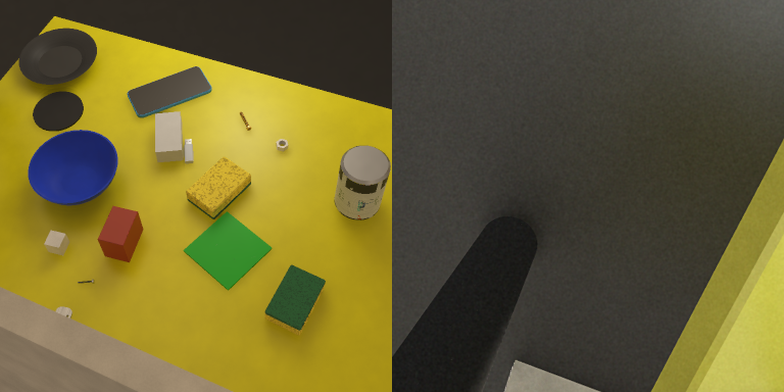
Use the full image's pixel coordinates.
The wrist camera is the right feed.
### Estimate the camera's range to the surface at 554,302. Use centimetres.
88.1

### how far away is the surface at 518,92 from the camera in this shot
Use centimetres.
79.1

### What is the depth value of the surface at 633,60, in centimetres?
77.0

### what is distance of the surface at 735,250 to the camera
Use centimetres.
16.1

### Identify the one closer to the camera: the surface at 770,26 or the surface at 549,323.
surface at 770,26

### In three-dimensional space, how far apart are the surface at 554,302 and the surface at 549,323, in centimetres?
3.9

### I want to know how far the surface at 717,224 is from the camera. Use centimetres.
83.0

